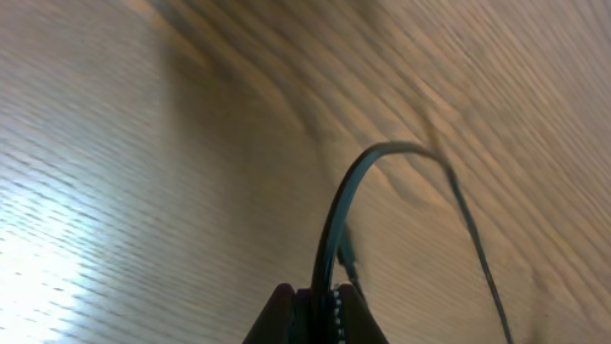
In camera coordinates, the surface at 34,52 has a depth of 17.1 centimetres.
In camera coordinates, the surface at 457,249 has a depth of 28.7 centimetres.
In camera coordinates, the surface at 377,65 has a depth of 23.4 centimetres.
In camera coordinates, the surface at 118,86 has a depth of 18.5 centimetres.
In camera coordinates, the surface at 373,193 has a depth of 25.0 centimetres.
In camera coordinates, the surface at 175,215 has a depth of 20.7 centimetres.
